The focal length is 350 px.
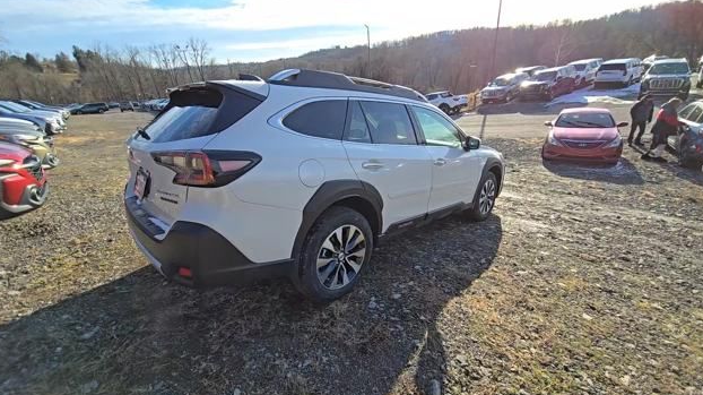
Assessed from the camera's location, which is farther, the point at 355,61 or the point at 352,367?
the point at 355,61

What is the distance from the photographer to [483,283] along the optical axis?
331 cm

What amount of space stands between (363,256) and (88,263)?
2.90m

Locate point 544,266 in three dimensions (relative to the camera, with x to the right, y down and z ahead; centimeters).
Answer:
(201, 72, 365)

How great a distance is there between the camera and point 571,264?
3.71m

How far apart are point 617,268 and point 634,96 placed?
79.2ft

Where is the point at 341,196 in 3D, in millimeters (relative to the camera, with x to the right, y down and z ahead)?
(-72, -9, 2668)

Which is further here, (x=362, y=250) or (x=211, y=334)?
(x=362, y=250)

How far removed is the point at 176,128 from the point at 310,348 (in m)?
1.83

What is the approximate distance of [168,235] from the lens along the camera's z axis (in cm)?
222

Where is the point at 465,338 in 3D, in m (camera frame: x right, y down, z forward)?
(0.84, 1.04, 2.58)

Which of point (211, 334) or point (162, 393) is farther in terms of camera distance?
point (211, 334)

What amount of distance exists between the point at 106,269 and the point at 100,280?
0.68 feet

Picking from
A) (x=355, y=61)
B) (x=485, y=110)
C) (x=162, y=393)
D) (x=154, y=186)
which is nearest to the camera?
(x=162, y=393)

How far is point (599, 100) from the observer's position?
69.3ft

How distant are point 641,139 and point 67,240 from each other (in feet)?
46.4

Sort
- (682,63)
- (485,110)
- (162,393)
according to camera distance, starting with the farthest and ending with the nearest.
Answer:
(485,110) → (682,63) → (162,393)

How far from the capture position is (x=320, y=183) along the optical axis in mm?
2520

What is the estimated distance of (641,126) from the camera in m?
10.1

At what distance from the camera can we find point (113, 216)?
5.00 metres

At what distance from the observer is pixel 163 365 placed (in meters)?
2.29

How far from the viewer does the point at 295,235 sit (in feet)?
8.15

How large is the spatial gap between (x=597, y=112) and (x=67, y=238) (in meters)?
11.5
